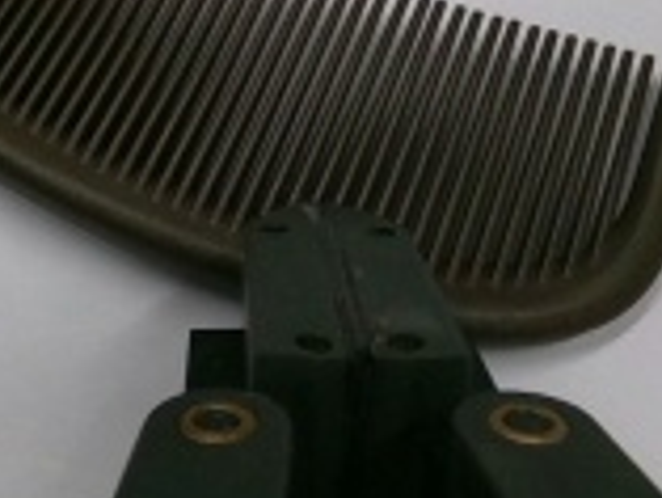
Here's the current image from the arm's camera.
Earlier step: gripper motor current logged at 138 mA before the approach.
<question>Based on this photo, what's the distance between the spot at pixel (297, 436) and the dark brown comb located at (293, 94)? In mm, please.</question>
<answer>57 mm</answer>
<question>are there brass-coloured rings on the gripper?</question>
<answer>Yes, there's one on each side near the bottom of the frame.</answer>
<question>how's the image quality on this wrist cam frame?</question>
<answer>It's soft and low-res, with a fairly dim exposure.</answer>
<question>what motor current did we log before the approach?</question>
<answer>138 mA</answer>
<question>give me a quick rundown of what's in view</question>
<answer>A dark brown comb with long thin teeth lies across the upper part of the frame on a plain white surface. The dark gripper comes in from the bottom, with its jaws closed together and overlapping the comb's spine in the view.</answer>
